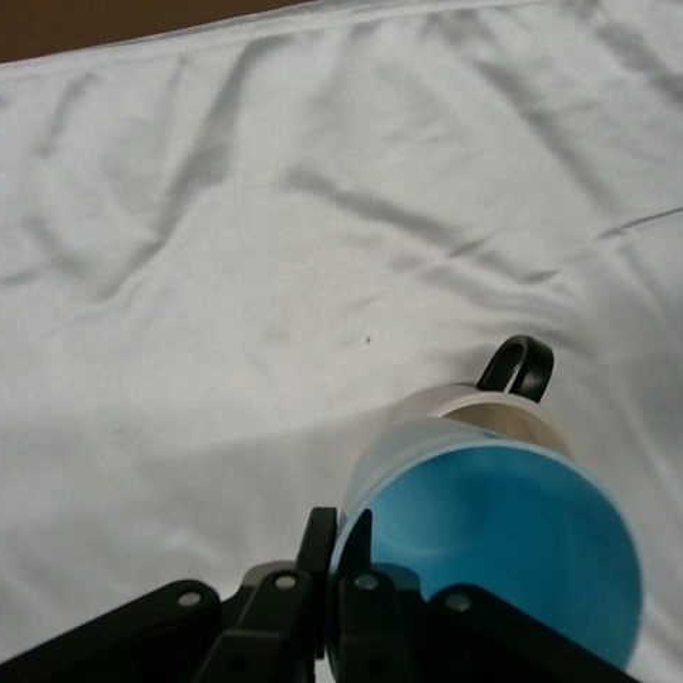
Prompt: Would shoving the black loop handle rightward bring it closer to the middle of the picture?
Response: No

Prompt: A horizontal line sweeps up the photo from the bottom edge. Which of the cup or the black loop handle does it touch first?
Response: The cup

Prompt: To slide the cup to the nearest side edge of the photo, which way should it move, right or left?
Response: Right

